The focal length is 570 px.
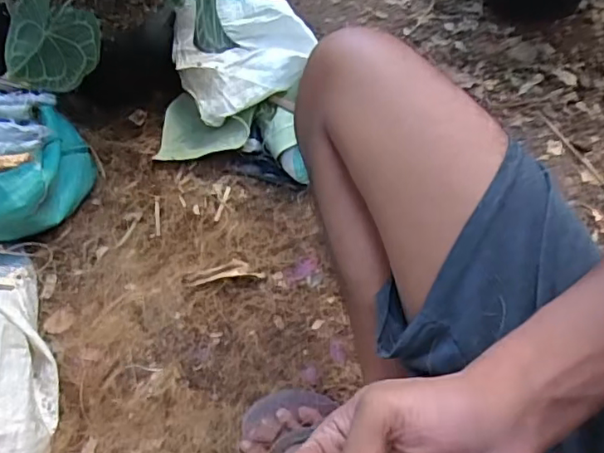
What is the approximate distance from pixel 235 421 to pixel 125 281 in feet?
0.82

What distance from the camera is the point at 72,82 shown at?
778mm

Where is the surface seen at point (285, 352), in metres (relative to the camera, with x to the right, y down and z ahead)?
(-0.023, 0.168, 0.776)

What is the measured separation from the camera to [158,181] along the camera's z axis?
35.87 inches

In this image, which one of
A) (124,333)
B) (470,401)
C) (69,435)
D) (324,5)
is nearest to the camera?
(470,401)

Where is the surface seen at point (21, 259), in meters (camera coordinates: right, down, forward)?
(-0.387, 0.045, 0.762)

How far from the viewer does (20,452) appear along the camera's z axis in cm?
61.7

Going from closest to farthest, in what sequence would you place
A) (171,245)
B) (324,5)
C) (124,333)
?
1. (124,333)
2. (171,245)
3. (324,5)

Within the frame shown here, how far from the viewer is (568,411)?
1.107ft

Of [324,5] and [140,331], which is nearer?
[140,331]

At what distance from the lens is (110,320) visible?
773 mm

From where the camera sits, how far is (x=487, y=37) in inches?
45.02

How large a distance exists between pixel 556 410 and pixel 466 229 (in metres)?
0.17

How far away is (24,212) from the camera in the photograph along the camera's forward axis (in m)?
0.72

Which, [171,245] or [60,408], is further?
[171,245]

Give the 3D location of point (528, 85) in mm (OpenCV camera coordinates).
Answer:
(402, -253, 1064)

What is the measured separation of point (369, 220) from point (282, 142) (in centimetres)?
37.4

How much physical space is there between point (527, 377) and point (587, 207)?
671 millimetres

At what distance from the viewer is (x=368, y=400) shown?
0.31 m

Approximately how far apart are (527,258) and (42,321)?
62.3 centimetres

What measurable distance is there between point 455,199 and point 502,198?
0.04m

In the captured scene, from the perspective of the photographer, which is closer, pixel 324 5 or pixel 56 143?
pixel 56 143

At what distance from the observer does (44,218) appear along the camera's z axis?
781mm
